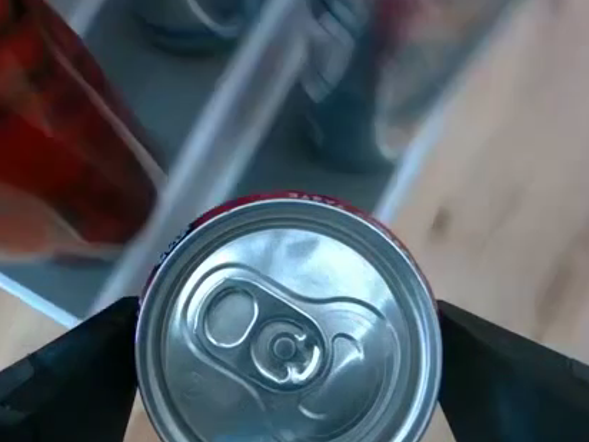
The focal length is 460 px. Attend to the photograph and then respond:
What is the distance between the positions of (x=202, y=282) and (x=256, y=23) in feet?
0.458

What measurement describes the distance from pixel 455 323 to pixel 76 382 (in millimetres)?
71

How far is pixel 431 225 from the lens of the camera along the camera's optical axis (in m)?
0.256

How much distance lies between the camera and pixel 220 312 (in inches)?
3.27

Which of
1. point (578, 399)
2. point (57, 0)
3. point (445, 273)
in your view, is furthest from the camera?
point (445, 273)

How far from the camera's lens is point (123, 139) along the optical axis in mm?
133

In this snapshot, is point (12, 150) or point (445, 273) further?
point (445, 273)

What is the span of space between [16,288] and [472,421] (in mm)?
162

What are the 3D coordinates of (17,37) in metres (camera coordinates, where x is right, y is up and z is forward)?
(-0.046, 0.031, 0.073)

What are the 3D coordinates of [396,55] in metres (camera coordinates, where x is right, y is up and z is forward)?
(0.024, 0.039, 0.115)

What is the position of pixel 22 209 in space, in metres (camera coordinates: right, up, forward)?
(-0.059, 0.003, 0.094)

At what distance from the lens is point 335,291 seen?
0.278 feet

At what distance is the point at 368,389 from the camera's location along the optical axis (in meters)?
0.083

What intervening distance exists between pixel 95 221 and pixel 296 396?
0.083 metres

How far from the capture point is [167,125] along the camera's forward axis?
7.12 inches

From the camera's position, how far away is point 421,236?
25.4 centimetres

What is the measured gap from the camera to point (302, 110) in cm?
22.2

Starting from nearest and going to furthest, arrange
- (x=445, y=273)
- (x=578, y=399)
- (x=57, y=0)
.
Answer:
(x=578, y=399) < (x=57, y=0) < (x=445, y=273)

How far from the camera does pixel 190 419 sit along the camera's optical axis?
0.080 metres

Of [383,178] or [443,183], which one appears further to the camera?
[443,183]

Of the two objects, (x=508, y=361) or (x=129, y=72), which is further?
(x=129, y=72)

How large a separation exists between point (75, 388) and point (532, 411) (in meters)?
0.070

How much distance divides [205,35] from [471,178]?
0.159 meters
